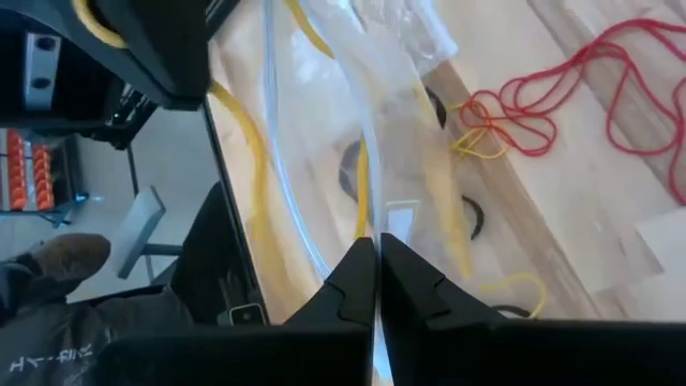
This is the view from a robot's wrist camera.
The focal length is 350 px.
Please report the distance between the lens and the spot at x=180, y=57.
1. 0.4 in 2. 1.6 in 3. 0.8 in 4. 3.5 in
4.
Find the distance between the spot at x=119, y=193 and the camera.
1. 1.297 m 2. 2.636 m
2.
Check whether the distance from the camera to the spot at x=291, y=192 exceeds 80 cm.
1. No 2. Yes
1.
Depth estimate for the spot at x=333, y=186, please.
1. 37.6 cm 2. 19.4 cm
1.
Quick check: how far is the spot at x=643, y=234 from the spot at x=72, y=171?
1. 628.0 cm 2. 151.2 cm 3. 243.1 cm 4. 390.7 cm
4.
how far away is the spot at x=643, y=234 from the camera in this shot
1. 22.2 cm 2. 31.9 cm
1.
